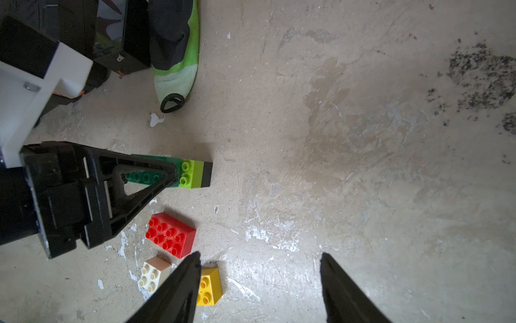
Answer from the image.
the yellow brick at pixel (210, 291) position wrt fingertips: 0.06 m left / 0.14 m down / 0.06 m forward.
